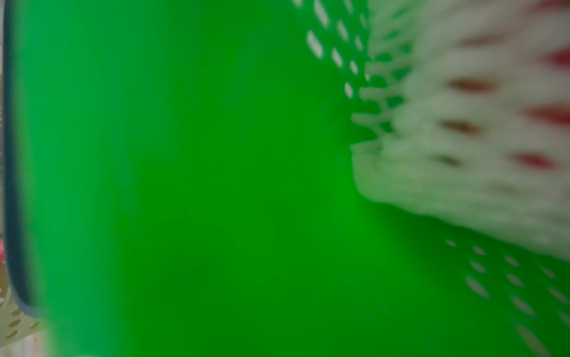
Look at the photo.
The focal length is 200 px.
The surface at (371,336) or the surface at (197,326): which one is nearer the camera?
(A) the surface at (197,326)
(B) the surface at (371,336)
(B) the surface at (371,336)
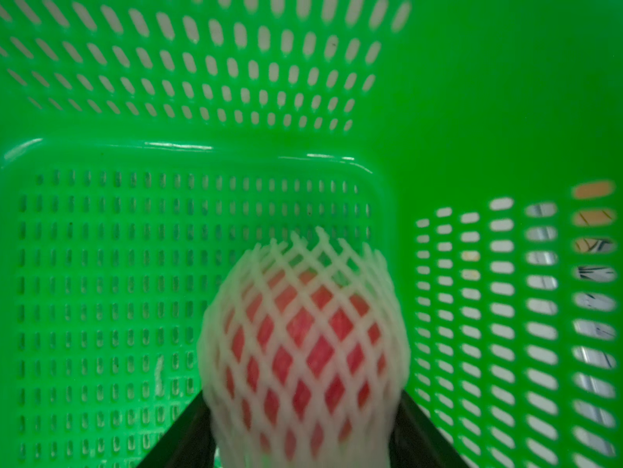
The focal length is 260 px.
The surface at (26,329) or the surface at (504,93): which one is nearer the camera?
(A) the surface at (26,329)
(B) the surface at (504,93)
(B) the surface at (504,93)
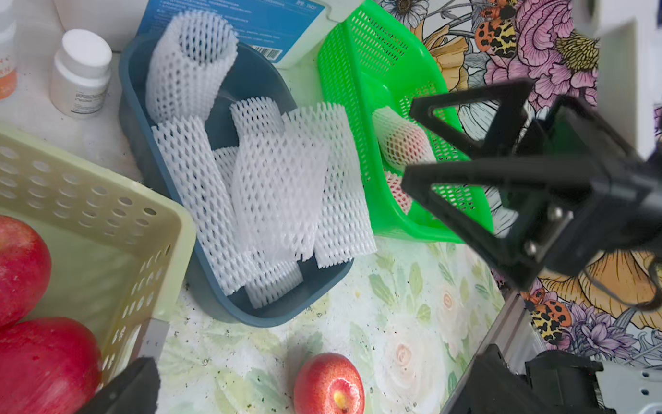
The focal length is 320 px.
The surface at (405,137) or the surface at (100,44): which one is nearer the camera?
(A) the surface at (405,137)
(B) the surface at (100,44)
(B) the surface at (100,44)
